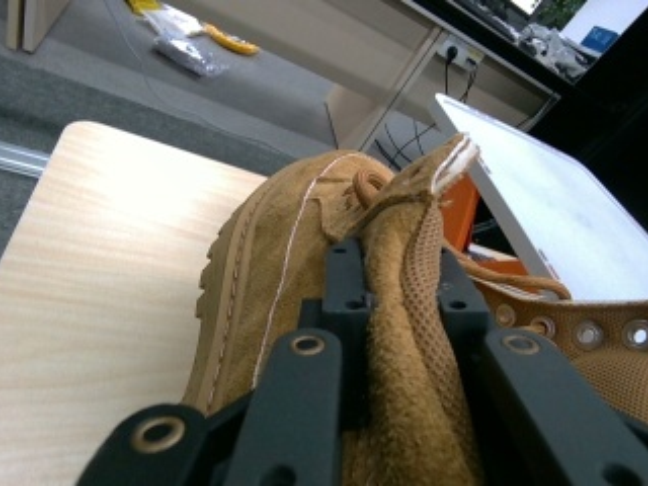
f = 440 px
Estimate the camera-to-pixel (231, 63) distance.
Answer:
Around 6.6 feet
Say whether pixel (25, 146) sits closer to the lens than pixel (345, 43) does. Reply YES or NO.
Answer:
YES
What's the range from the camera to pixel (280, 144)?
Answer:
Around 5.8 feet
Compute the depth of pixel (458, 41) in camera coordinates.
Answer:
Around 4.8 feet
